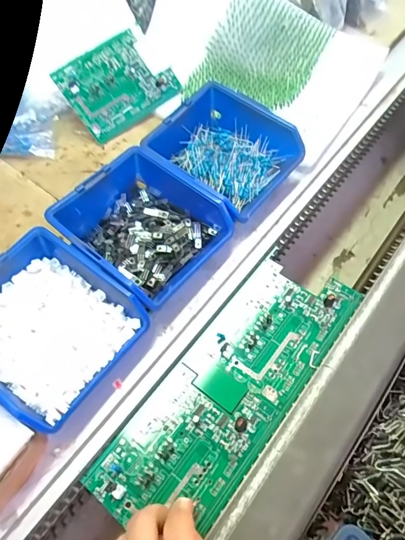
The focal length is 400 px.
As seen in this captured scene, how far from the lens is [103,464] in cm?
30.5

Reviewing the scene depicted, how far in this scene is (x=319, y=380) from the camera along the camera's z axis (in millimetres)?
318

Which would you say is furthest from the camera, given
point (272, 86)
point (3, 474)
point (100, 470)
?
point (272, 86)

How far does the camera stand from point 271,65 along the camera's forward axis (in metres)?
0.51

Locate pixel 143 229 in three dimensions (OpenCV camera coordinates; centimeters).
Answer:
(-5.7, -3.9, 38.3)

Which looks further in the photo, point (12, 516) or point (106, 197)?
point (106, 197)

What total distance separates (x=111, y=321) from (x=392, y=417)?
0.24 metres

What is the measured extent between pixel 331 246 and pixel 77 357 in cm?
34.5

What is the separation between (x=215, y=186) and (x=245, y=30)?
9.61 inches

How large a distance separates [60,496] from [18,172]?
0.34 metres

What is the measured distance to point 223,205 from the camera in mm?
366

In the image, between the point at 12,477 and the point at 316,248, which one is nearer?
the point at 12,477

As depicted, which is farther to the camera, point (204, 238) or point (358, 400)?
point (204, 238)

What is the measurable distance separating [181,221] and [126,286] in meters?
0.10

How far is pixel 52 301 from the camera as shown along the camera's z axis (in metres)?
0.34

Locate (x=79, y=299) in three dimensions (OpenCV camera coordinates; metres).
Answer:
(-0.105, 0.025, 0.339)

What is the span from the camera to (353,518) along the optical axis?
29.8cm

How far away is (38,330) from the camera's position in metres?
0.32

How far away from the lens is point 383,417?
0.33 metres

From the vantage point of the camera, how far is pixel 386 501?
29.5 centimetres

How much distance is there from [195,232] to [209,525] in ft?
0.79

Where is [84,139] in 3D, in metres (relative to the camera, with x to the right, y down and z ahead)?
(-0.144, -0.160, 0.483)

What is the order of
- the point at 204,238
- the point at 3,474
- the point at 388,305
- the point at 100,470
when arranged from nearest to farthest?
the point at 3,474
the point at 100,470
the point at 388,305
the point at 204,238
